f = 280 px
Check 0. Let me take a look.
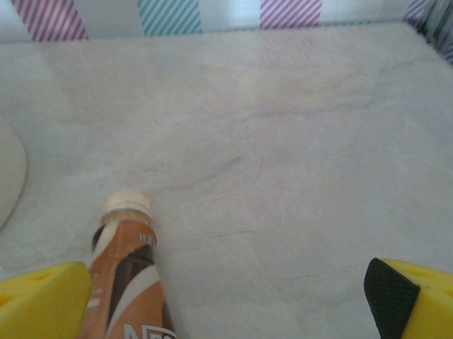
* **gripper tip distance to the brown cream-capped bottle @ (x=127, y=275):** 63 mm
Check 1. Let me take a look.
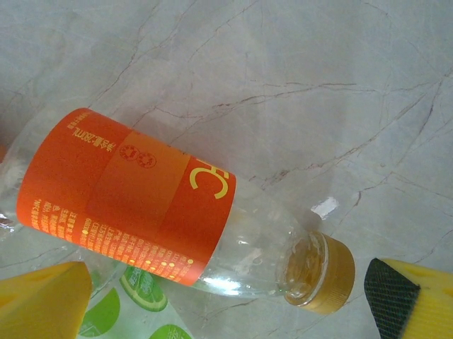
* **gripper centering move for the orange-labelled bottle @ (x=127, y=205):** Left by 38 mm, up by 14 mm
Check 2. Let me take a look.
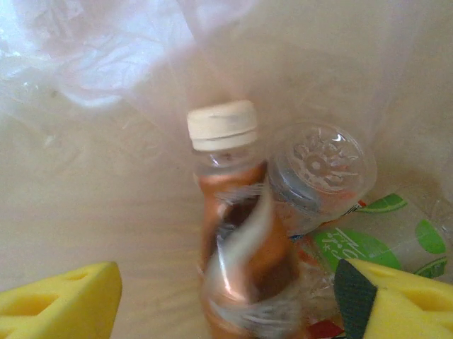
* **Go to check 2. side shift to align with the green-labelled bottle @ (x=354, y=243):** Right by 93 mm
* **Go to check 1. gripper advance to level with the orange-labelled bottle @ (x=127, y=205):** 21 mm
